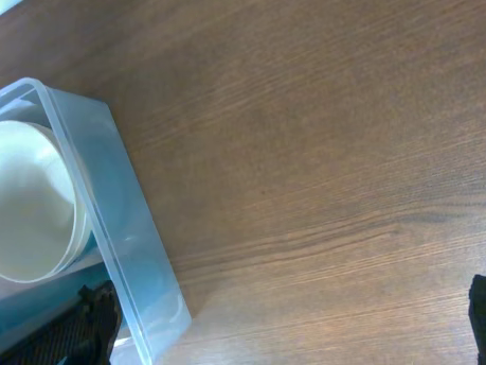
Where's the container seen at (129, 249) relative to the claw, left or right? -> With respect to the fingers, the container seen at (129, 249) is located on the left.
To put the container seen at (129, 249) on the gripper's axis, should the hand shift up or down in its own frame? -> To aim directly at the container seen at (129, 249), the end effector must shift, in its own frame, down.
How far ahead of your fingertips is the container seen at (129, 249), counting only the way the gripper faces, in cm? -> In the gripper's forward direction, the gap from the tips to the container seen at (129, 249) measures 21.6 centimeters.
